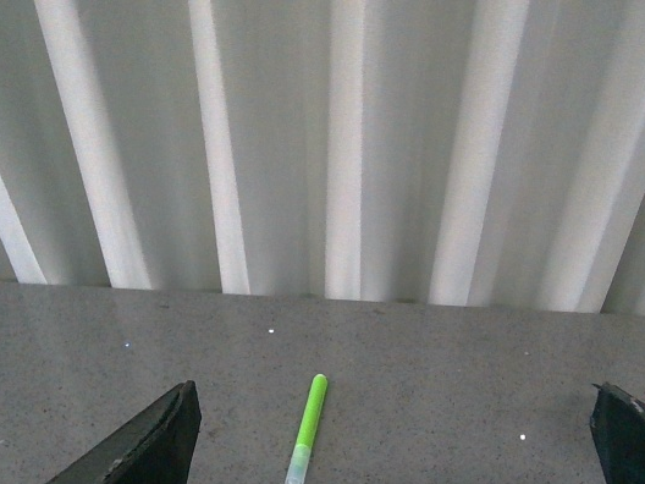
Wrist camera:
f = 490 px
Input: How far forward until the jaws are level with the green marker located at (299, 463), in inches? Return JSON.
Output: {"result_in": 8.7}
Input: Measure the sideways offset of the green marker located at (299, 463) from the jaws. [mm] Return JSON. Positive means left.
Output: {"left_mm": 50}
